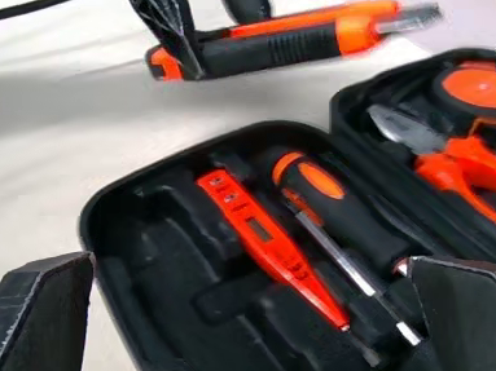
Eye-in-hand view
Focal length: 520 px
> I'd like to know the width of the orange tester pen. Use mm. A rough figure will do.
Roughly 20 mm
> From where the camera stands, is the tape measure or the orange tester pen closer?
The orange tester pen
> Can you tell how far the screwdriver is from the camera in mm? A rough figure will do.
Roughly 239 mm
